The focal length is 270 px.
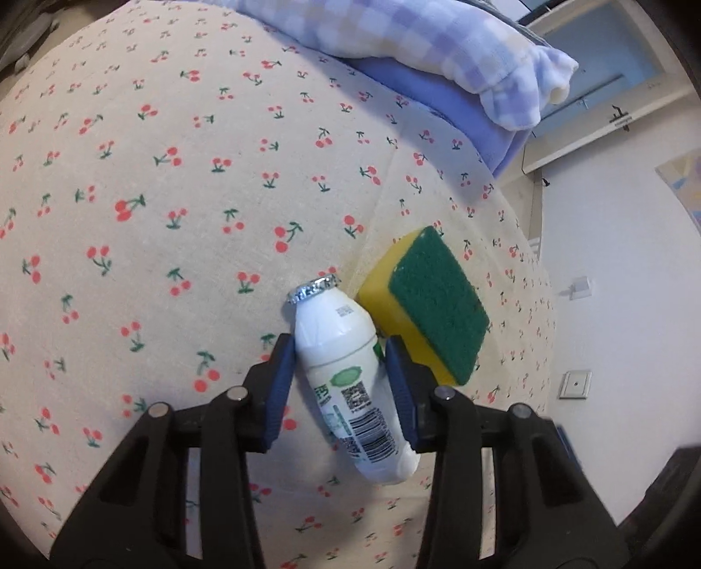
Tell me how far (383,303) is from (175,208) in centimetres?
11.4

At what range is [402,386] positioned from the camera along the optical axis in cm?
9.0

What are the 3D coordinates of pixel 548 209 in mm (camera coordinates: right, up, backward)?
(1241, 388, -1214)

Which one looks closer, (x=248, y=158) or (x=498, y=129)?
(x=248, y=158)

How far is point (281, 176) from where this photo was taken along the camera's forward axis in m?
0.145

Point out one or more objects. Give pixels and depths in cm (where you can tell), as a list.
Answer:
- small white bottle (350, 381): 10.8 cm
- yellow sponge (432, 306): 13.5 cm
- checked blanket (394, 39)

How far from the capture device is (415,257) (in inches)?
5.39

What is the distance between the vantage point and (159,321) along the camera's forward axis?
9.9 centimetres

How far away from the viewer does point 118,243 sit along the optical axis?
9.5 cm

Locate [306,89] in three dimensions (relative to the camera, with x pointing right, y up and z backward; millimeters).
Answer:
(-26, 143, -171)

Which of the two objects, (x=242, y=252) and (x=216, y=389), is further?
(x=242, y=252)

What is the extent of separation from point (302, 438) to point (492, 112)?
0.274m

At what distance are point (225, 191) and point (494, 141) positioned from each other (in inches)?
9.92

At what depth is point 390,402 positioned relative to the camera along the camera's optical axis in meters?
0.113

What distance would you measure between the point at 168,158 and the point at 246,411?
13.0 centimetres

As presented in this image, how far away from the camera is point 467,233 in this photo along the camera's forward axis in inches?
8.74

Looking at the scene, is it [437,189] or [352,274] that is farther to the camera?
[437,189]

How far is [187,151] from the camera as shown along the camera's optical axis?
120 millimetres
